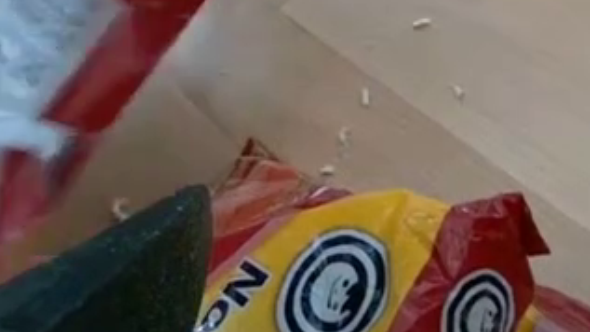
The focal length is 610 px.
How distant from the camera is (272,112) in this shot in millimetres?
207

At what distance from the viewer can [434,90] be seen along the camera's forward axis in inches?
7.33

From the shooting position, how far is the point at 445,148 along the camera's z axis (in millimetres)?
176

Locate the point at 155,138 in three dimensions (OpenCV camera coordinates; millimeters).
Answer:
(-49, -10, 223)

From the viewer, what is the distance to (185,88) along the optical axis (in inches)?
9.03

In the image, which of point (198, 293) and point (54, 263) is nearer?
point (54, 263)

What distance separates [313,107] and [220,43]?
54mm

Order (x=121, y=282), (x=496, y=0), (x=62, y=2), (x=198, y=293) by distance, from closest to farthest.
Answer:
(x=121, y=282)
(x=198, y=293)
(x=62, y=2)
(x=496, y=0)

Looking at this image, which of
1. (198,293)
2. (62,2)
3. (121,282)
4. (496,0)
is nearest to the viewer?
(121,282)

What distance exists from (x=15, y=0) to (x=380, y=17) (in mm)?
115

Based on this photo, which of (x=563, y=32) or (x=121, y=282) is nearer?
(x=121, y=282)

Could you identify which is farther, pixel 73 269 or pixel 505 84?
pixel 505 84

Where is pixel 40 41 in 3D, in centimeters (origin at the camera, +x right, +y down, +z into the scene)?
(-6.1, -3.0, 15.0)

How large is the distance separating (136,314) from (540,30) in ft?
0.495

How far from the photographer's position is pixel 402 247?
10.8cm

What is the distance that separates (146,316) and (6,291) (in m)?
0.018

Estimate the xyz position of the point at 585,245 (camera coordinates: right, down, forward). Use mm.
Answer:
(73, 20, 148)

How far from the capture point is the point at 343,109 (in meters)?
0.196

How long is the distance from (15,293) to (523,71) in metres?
0.151

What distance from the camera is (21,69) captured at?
0.152 metres

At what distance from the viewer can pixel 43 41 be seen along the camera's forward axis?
5.90 inches

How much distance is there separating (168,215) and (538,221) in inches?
4.04

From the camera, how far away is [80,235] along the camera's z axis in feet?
0.707
